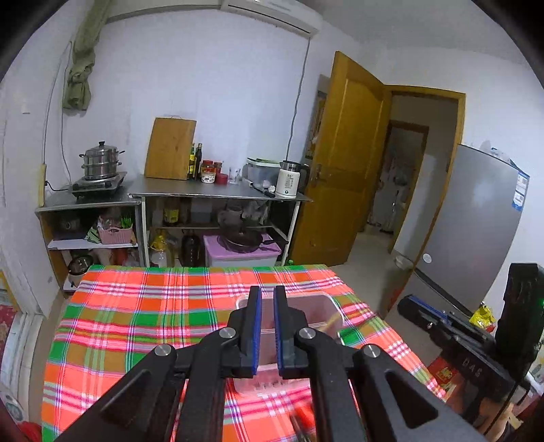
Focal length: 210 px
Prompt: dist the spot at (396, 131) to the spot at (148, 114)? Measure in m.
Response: 3.544 m

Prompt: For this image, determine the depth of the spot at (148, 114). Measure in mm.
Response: 1093 mm

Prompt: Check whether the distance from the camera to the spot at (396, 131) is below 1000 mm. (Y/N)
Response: N

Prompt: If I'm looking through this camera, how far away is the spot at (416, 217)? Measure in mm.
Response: 2389 mm

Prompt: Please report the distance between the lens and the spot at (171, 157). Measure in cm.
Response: 127.4 cm

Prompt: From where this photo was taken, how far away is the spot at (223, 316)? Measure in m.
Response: 0.399 m

